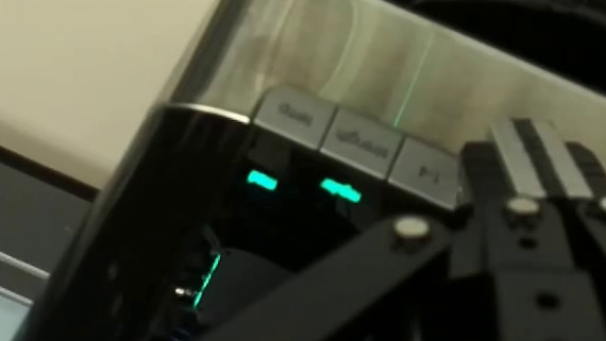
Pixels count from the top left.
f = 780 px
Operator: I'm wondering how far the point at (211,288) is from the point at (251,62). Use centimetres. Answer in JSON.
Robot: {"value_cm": 5.1}
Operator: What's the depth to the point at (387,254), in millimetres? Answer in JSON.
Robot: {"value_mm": 115}
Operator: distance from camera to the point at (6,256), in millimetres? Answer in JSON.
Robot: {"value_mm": 513}
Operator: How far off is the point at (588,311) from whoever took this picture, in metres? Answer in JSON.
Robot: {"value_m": 0.095}
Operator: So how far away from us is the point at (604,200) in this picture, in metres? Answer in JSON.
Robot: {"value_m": 0.130}
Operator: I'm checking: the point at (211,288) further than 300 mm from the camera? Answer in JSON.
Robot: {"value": false}
